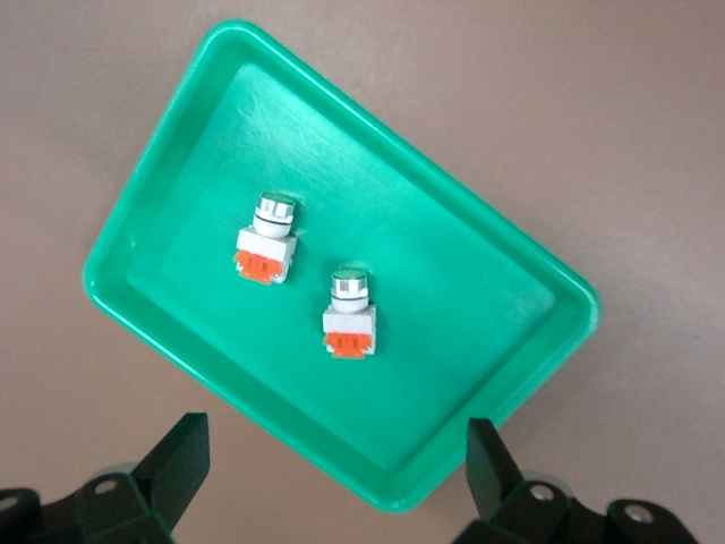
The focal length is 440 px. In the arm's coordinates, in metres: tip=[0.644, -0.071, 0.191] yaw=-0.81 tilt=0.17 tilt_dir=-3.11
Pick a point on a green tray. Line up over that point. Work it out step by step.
Green tray: pixel (482, 312)
Going straight down, the gripper lands at: (380, 302)
Offset right in the picture ~ 0.079 m
Offset up in the picture ~ -0.007 m
Picture right, in the arm's axes = (cos(yaw), sin(yaw)) = (cos(-0.81), sin(-0.81)) = (0.689, -0.724)
Picture up, in the arm's axes = (-sin(yaw), cos(yaw)) = (0.724, 0.689)
Move = offset right * picture right + offset up * picture up = 0.079 * (0.689, -0.724) + (-0.007) * (0.724, 0.689) = (0.049, -0.062) m
Target = tip + move = (0.644, -0.071) + (0.049, -0.062) = (0.693, -0.133) m
Length of the move = sqrt(0.049**2 + (-0.062)**2) = 0.079 m
Lined up before the move (within 0.02 m)? 0.079 >= 0.02, so no
